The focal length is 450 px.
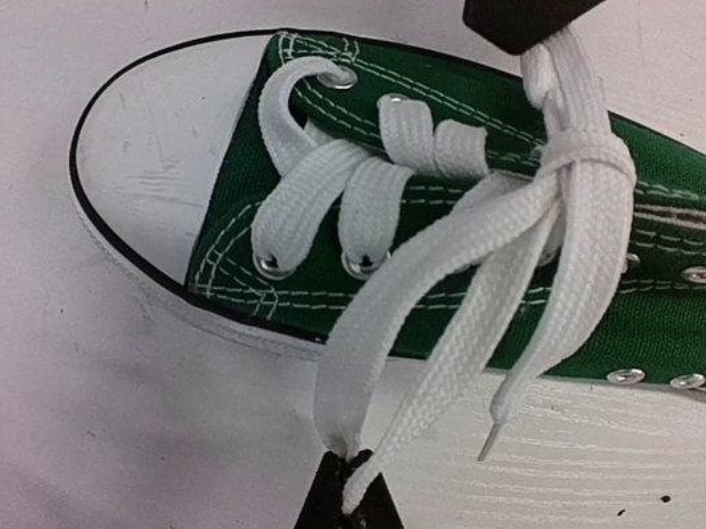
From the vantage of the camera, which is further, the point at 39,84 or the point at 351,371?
the point at 39,84

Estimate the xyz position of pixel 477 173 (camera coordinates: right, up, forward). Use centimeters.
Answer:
(2.3, 1.7, 7.9)

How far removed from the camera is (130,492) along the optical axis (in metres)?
0.128

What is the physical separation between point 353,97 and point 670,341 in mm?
89

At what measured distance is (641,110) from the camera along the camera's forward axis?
0.436ft

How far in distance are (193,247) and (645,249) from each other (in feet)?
0.302

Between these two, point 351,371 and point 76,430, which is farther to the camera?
point 76,430

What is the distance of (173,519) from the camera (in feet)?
0.412

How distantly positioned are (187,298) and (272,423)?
0.162 feet

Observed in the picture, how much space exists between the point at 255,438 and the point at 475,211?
0.099m

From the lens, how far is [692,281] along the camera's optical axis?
0.239 feet

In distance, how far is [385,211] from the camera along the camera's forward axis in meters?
0.083

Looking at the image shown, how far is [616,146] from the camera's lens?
5.9cm

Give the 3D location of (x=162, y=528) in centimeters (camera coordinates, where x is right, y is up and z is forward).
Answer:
(-6.3, -9.0, 12.5)

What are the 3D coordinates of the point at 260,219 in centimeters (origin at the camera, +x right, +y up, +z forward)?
(-1.8, 0.9, 8.6)

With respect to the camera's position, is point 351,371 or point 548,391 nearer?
point 351,371

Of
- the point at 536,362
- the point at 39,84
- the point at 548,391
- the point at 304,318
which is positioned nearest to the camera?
the point at 536,362

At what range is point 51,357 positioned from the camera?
13.7cm

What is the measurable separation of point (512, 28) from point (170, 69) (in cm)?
8.6

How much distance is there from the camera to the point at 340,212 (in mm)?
85

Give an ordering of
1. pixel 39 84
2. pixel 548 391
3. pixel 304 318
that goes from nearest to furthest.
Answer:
pixel 304 318, pixel 548 391, pixel 39 84

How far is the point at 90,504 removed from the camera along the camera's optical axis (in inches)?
5.04

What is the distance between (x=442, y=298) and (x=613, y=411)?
0.276 ft
